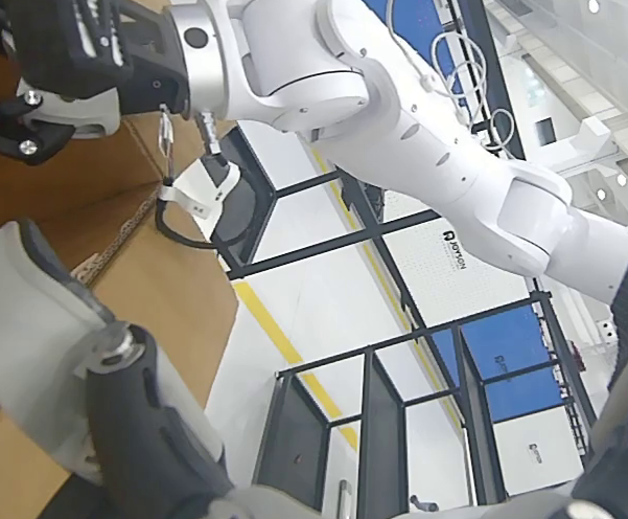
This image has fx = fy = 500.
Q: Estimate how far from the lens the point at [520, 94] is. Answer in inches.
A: Its depth is about 233.4 in.
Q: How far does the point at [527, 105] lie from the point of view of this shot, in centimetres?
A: It's roughly 590.4 cm from the lens.
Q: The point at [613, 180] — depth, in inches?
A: The depth is 220.1 in.
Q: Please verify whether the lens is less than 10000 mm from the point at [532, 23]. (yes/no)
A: Yes
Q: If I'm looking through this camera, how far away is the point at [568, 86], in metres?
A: 5.813 m from the camera.
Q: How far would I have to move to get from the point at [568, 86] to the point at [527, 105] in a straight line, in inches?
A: About 24.2 in, straight-line.
